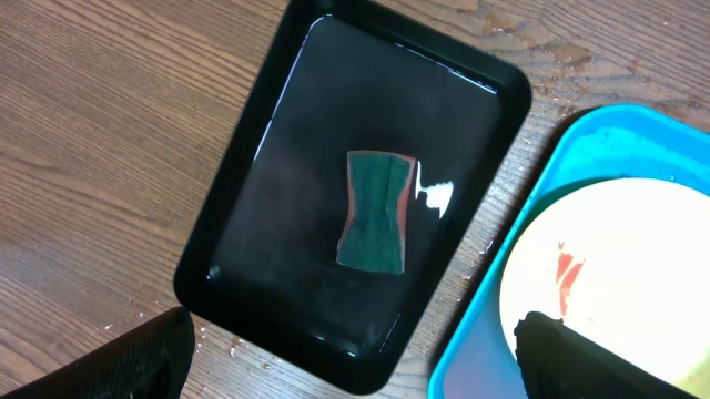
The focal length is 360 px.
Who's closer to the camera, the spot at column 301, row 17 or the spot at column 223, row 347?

spot at column 301, row 17

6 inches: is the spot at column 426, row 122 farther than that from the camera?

Yes.

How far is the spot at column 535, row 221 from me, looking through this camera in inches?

10.7

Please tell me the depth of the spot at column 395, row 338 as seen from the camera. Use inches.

12.0

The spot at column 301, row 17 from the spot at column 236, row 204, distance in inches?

6.3

